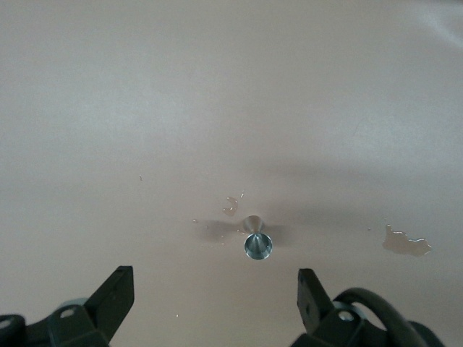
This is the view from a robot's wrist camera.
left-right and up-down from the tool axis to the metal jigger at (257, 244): right: 2.0 in and down: 3.3 in
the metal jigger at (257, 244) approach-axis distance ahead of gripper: 12.4 in
